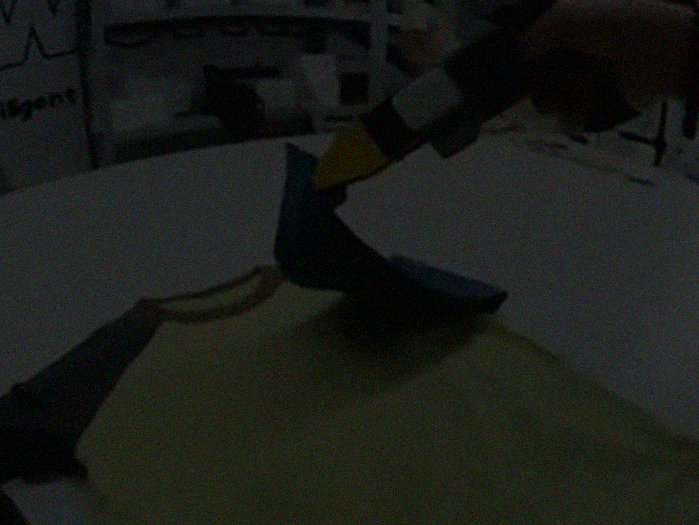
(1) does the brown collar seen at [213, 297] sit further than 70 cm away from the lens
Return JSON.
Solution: {"result": false}
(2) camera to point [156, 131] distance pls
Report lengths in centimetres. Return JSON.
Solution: {"result_cm": 203.7}
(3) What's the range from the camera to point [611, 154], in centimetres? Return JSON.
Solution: {"result_cm": 160.0}
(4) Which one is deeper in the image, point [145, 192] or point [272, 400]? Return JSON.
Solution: {"result": "point [145, 192]"}
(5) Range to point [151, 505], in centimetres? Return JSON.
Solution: {"result_cm": 21.3}
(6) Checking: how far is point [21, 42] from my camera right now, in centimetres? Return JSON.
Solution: {"result_cm": 195.9}
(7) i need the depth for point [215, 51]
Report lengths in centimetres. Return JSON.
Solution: {"result_cm": 268.2}
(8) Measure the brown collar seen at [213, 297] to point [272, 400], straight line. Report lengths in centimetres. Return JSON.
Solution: {"result_cm": 15.5}
